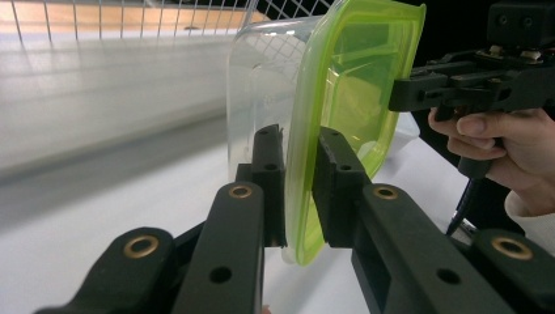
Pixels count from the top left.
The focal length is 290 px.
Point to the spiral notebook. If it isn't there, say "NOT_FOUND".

NOT_FOUND

Does the photo show a green lid?

yes

